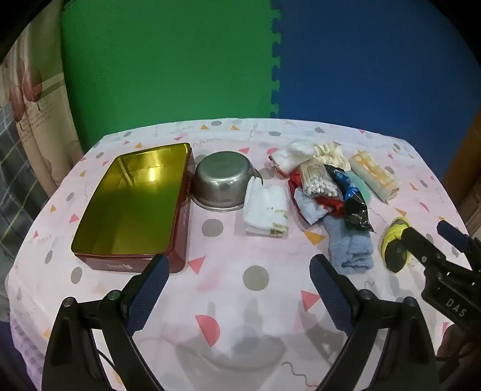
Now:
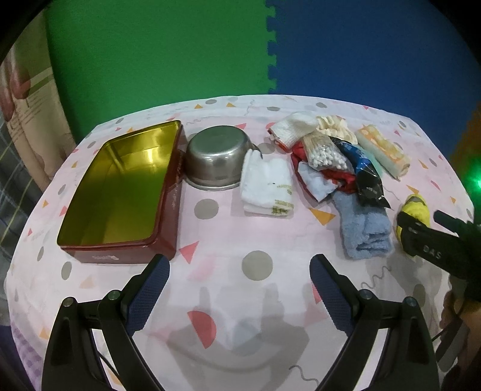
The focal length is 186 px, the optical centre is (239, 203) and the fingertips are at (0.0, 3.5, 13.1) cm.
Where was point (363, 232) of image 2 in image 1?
[347, 252]
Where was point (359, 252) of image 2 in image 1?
[344, 268]
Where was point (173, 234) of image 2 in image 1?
[183, 248]
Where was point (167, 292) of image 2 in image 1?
[178, 299]
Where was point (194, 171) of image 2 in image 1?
[202, 192]
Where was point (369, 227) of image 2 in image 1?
[353, 248]
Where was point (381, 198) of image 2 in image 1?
[365, 223]
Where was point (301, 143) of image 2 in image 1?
[298, 170]
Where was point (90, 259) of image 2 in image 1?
[104, 267]
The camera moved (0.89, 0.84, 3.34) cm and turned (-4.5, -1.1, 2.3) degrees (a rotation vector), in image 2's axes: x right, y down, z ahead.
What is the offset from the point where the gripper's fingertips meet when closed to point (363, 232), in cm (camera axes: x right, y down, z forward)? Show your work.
In image 1: (347, 252)
Lens distortion: too large to triangulate
Estimated depth ≈ 15.6 cm
Right of the camera ≈ 12.6 cm
Down from the camera ≈ 2.9 cm
From the fingertips = (right, down, depth) - fingertips = (12.6, 2.9, 15.6) - (0.0, 3.5, 13.1) = (12.6, -0.6, 2.5) cm
Would the fingertips close on that exact spot? no
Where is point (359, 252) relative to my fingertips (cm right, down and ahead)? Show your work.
In image 1: (344, 268)
Lens distortion: too large to triangulate
Estimated depth ≈ 16.6 cm
Right of the camera ≈ 13.0 cm
Down from the camera ≈ 5.2 cm
From the fingertips = (right, down, depth) - fingertips = (13.0, 5.2, 16.6) - (0.0, 3.5, 13.1) = (13.0, 1.7, 3.5) cm
Would the fingertips close on that exact spot? no
